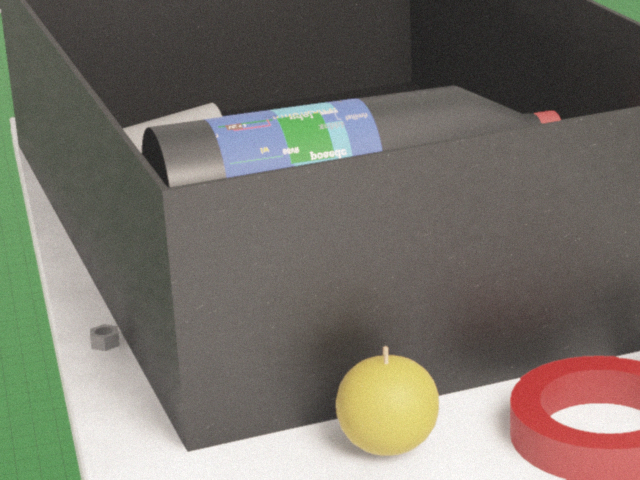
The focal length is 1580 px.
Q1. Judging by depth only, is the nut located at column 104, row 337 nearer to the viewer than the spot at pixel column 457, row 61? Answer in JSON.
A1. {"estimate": true}

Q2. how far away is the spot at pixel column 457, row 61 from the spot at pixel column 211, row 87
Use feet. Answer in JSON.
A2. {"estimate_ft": 0.8}

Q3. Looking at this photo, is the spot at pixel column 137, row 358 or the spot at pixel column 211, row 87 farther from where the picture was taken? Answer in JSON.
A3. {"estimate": "spot at pixel column 211, row 87"}

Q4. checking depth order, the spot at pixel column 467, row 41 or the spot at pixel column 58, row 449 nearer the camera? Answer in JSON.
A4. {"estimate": "spot at pixel column 467, row 41"}

